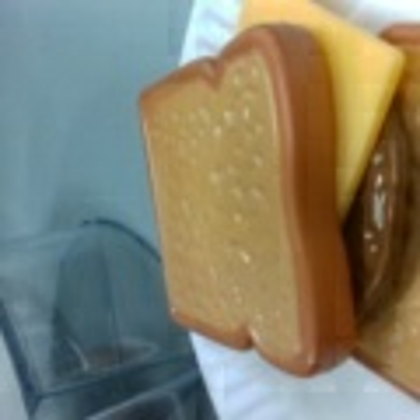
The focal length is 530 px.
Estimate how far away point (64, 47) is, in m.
0.313
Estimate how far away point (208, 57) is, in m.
0.139
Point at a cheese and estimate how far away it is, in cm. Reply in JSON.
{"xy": [365, 71], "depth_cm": 11.4}
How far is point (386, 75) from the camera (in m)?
0.110
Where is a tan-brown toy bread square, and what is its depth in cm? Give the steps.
Location: (239, 141)
Opposite edges: (229, 48), (268, 357)
Span in the image = √((268 - 229)² + (357 - 48)²) = 311 px
Physical span ≈ 7.7 cm
Distance from the camera = focal length × physical span / span in the image = 530 × 7.7 / 311 = 13.1 cm
